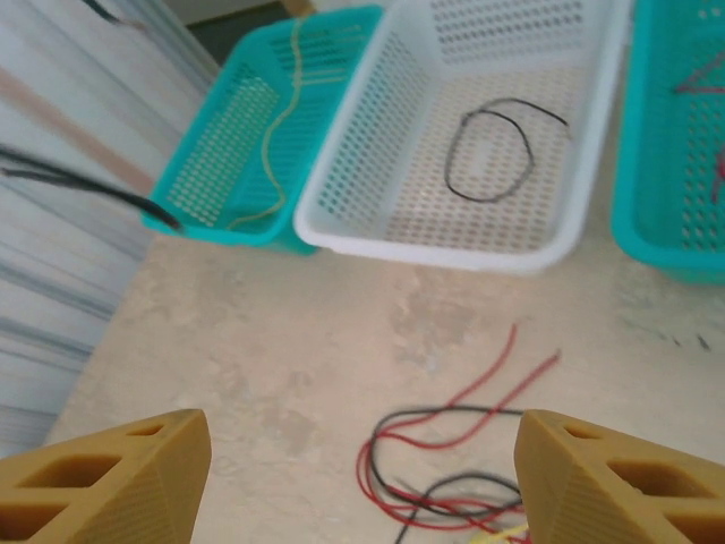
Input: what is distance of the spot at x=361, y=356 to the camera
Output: 46.9 centimetres.
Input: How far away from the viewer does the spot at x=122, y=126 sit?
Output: 74.7 centimetres.
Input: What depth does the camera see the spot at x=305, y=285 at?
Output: 54.9 centimetres.
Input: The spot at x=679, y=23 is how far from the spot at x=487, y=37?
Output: 19.0 centimetres.
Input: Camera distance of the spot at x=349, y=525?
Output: 39.9 centimetres.
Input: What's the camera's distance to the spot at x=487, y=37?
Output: 53.0 centimetres.
